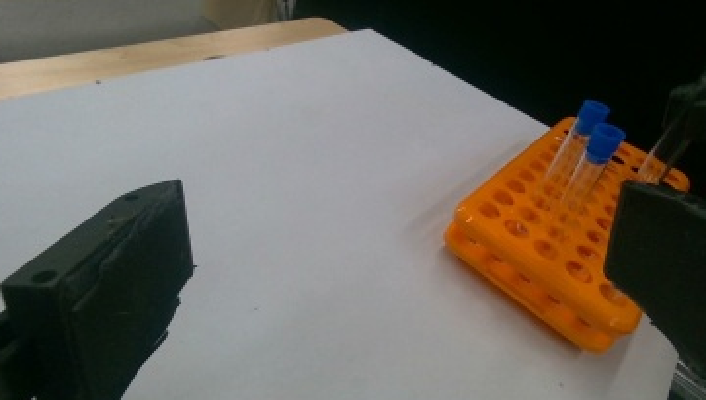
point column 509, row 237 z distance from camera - 276mm.
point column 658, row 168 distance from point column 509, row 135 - 220mm.
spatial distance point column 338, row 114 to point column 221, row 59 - 155mm.
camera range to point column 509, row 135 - 478mm.
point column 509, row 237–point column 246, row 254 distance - 173mm.
